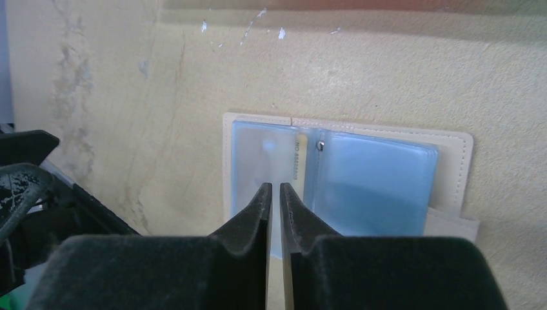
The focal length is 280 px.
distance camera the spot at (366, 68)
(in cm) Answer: Roughly 15.7 centimeters from the viewpoint.
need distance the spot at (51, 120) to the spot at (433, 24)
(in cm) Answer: roughly 46.1 centimeters
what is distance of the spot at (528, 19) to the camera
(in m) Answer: 0.119 meters.
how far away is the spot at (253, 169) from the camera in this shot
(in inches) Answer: Roughly 8.2 inches.
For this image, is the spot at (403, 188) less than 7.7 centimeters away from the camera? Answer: no
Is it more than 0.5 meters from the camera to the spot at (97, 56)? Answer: no
